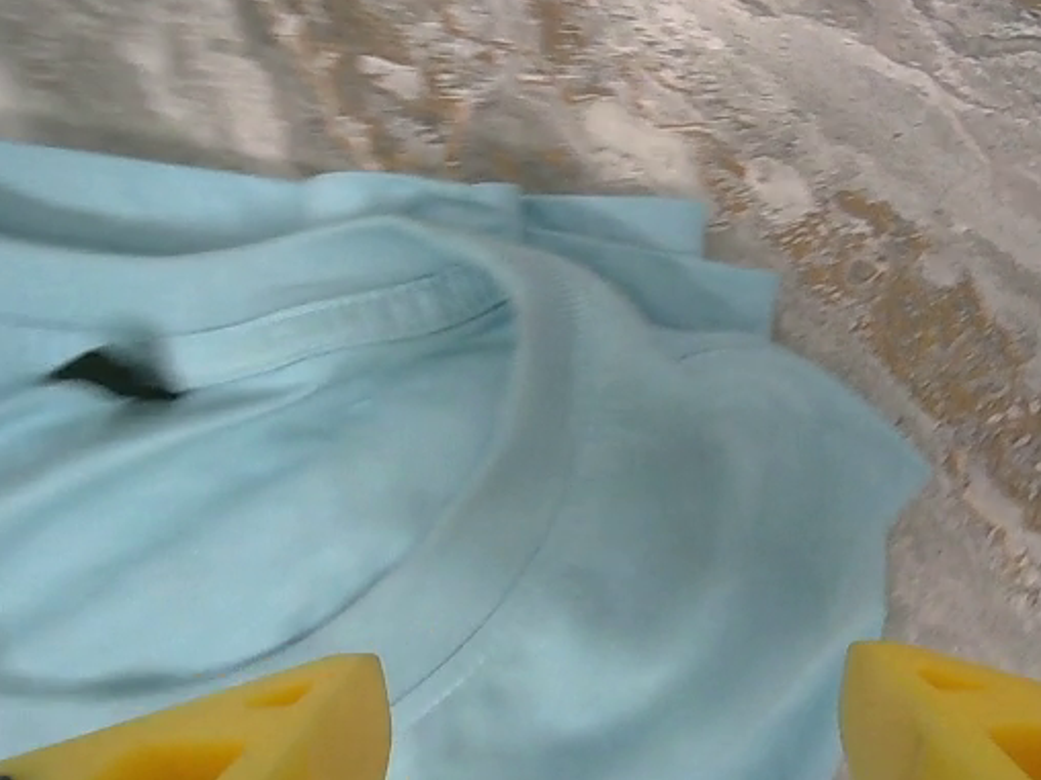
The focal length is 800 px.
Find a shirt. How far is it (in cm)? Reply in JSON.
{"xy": [623, 568], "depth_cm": 15.0}
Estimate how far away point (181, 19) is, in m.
0.189
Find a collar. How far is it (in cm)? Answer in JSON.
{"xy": [441, 312], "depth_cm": 16.1}
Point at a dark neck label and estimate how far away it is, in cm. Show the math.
Position in the image: (111, 373)
Endpoints: (68, 360), (174, 387)
Size in the image = sqrt((174 - 68)^2 + (387 - 360)^2) = 109 px
Actual size ≈ 2.3 cm
Distance from the camera = focal length * actual size / size in the image = 800 * 2.3 / 109 = 16.9 cm
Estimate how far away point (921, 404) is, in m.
0.173
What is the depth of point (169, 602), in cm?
15.5
